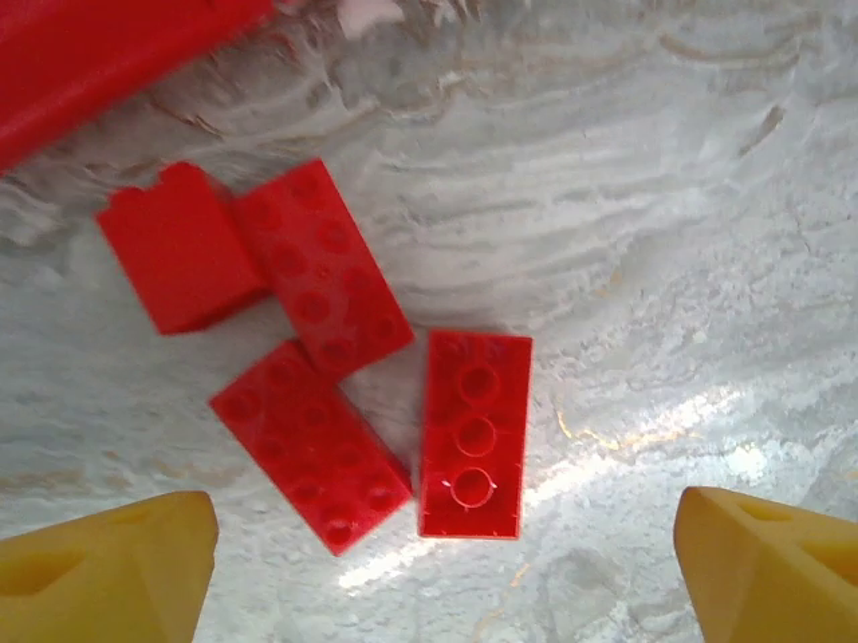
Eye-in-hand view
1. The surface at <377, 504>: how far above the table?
1.8 cm
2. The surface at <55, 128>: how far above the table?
2.8 cm
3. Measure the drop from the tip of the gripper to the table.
9.1 cm
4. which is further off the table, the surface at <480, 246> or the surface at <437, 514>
The surface at <437, 514>
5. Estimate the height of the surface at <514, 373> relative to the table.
2.3 cm
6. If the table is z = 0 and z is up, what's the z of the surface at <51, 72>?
3.9 cm
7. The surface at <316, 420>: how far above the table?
1.9 cm
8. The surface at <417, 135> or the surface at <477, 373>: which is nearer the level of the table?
The surface at <417, 135>
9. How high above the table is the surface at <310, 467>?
1.9 cm
